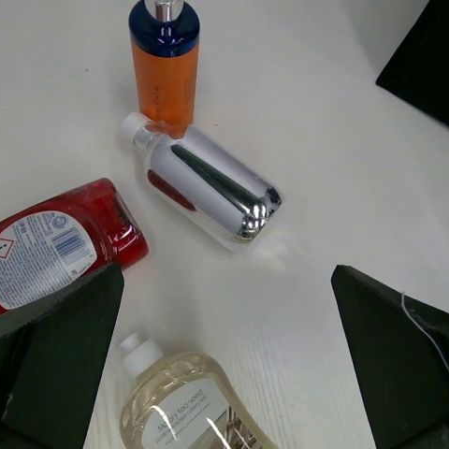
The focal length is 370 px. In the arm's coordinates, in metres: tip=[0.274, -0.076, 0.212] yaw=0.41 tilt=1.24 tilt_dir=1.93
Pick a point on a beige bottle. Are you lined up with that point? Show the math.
Beige bottle: pixel (183, 404)
Going straight down, the gripper lands at: (200, 328)
Offset right in the image ≈ -0.013 m
Offset up in the image ≈ -0.061 m
Image right, in the arm's axes = (cos(yaw), sin(yaw)) = (cos(0.41), sin(0.41)) = (0.917, 0.399)
Image up, in the arm's axes = (-sin(yaw), cos(yaw)) = (-0.399, 0.917)
Move = offset right * image right + offset up * image up = -0.013 * (0.917, 0.399) + (-0.061) * (-0.399, 0.917) = (0.012, -0.061) m
Goal = tip + move = (0.274, -0.076) + (0.012, -0.061) = (0.286, -0.137) m
Distance to move = sqrt(0.012^2 + (-0.061)^2) = 0.062 m
Lined up (within 0.02 m)? 0.062 >= 0.02, so no
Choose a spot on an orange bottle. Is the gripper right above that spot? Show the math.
Orange bottle: pixel (163, 25)
Going straight down, the gripper lands at: (200, 328)
Offset right in the image ≈ -0.046 m
Offset up in the image ≈ 0.203 m
Image right, in the arm's axes = (cos(yaw), sin(yaw)) = (cos(0.41), sin(0.41)) = (0.917, 0.399)
Image up, in the arm's axes = (-sin(yaw), cos(yaw)) = (-0.399, 0.917)
Move = offset right * image right + offset up * image up = -0.046 * (0.917, 0.399) + 0.203 * (-0.399, 0.917) = (-0.123, 0.168) m
Goal = tip + move = (0.274, -0.076) + (-0.123, 0.168) = (0.151, 0.092) m
Distance to move = sqrt((-0.123)^2 + 0.168^2) = 0.208 m
Lined up (within 0.02 m)? 0.208 >= 0.02, so no
